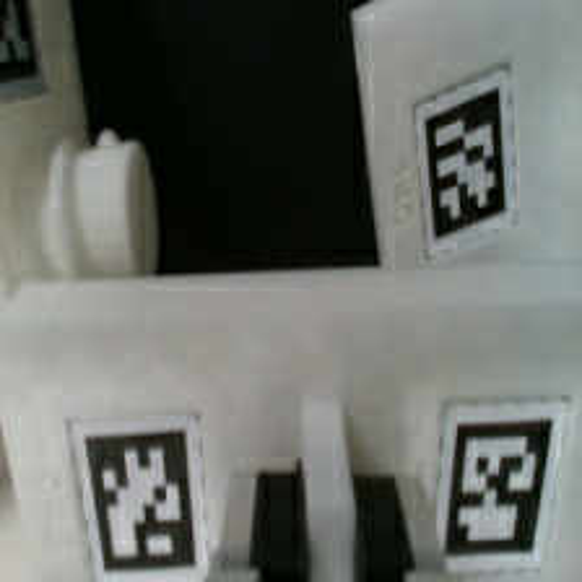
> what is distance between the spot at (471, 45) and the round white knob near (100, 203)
9.5 cm
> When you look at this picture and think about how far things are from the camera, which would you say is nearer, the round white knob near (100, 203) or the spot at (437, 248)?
the round white knob near (100, 203)
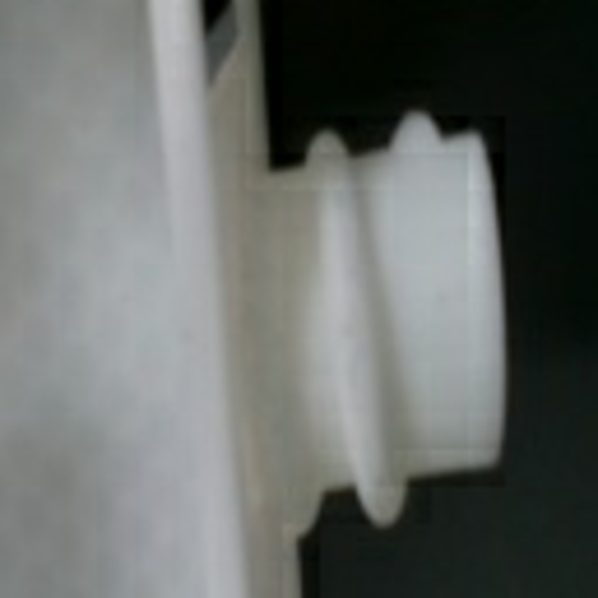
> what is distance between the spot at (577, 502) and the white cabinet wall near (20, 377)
8.9 cm
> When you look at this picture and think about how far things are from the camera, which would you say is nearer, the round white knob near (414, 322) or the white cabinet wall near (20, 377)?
the round white knob
